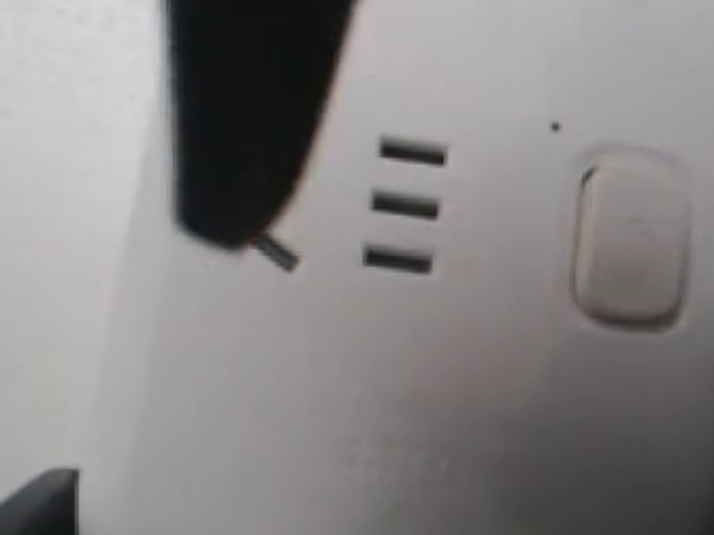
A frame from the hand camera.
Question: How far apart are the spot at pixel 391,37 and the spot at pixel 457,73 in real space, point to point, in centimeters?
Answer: ~0.8 cm

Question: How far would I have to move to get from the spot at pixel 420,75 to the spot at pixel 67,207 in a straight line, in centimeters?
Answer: ~5.5 cm

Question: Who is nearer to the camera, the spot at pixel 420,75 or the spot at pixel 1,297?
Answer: The spot at pixel 420,75

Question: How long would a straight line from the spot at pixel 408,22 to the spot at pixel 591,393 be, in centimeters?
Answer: ~4.5 cm

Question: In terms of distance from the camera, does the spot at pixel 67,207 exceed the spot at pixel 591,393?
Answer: Yes

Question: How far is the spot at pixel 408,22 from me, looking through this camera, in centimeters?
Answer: ~11.7 cm

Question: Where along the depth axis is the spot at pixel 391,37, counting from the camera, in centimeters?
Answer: ~11.7 cm

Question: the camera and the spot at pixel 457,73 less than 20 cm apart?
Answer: Yes

